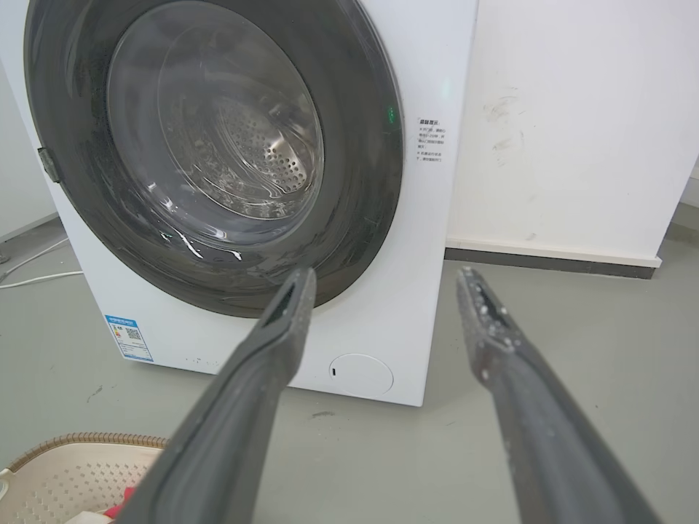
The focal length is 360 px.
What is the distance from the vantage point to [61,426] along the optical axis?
2.204 feet

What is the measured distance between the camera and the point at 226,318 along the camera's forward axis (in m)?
0.64

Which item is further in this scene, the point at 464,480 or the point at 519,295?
the point at 519,295

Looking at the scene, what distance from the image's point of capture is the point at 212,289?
550 mm

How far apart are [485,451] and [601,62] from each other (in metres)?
0.89

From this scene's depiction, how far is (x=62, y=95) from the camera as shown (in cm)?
46.2

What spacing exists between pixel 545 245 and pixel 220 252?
3.037 ft

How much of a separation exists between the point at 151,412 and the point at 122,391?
0.307 ft

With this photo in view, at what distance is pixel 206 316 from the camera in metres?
0.64

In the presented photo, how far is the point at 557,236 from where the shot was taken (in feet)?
3.34

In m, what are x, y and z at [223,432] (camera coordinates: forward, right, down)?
(0.069, -0.024, 0.032)

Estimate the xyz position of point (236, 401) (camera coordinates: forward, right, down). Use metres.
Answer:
(0.075, -0.023, 0.028)

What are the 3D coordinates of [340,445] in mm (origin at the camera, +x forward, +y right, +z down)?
(622, -16, 316)

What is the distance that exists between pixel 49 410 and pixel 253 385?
2.843 ft

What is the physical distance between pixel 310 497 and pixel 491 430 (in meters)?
0.33

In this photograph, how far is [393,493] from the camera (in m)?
0.55

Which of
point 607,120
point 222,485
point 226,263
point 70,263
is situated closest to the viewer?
point 222,485

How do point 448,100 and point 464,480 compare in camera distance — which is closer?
point 448,100

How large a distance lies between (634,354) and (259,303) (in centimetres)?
82.9

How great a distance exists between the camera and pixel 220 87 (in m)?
0.48

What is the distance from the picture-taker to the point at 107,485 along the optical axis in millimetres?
509

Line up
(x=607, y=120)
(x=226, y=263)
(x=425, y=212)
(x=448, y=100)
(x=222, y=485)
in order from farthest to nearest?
(x=607, y=120) > (x=226, y=263) > (x=425, y=212) > (x=448, y=100) > (x=222, y=485)

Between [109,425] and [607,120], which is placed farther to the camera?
[607,120]
